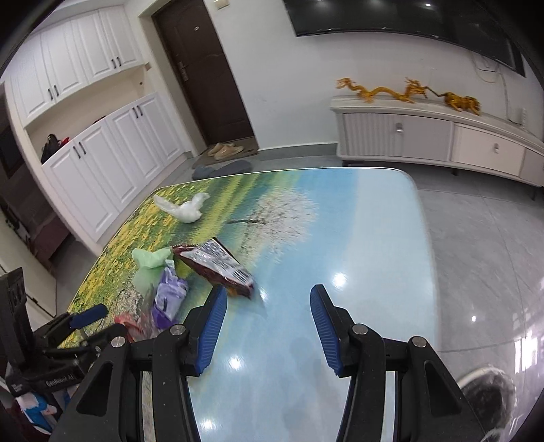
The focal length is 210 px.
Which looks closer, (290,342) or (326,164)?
(290,342)

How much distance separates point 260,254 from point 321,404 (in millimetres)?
164

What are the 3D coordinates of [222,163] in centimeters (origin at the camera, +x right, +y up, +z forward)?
(-39.0, 62.8, 167.4)

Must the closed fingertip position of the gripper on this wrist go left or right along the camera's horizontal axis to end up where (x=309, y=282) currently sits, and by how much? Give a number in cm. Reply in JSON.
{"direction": "right", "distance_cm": 3.7}

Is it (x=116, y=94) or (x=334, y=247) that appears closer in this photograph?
(x=334, y=247)

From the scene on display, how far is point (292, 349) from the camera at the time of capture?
0.495ft

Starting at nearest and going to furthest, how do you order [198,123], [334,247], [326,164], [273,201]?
1. [334,247]
2. [273,201]
3. [326,164]
4. [198,123]

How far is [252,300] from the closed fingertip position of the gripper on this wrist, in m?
0.072

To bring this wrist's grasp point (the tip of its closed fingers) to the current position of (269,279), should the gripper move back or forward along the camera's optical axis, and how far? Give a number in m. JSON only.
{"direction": "forward", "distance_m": 0.077}

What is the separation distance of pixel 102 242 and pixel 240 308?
1832 mm

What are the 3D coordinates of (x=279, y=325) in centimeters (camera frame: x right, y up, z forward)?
(0.9, -7.6, 16.9)

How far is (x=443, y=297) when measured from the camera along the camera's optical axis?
489 mm

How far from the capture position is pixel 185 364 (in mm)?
62

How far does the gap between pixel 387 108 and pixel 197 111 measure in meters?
2.035

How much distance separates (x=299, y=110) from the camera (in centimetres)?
113.3

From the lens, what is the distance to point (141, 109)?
151.2cm

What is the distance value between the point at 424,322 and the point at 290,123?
4.491 ft

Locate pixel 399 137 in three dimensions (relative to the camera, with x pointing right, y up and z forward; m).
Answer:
(0.621, 0.476, 0.772)

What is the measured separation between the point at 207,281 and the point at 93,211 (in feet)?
5.717

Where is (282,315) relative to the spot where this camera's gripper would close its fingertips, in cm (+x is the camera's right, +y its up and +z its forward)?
(1.1, -3.2, 4.6)

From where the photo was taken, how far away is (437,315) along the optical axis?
12.5 cm

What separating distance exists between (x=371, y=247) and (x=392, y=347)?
14.1cm

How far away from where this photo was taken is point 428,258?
0.532 feet

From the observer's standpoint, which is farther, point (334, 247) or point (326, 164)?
point (326, 164)

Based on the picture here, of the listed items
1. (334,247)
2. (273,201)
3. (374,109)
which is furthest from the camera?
(374,109)

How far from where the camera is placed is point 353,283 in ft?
0.576

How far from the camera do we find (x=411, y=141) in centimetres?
75.8
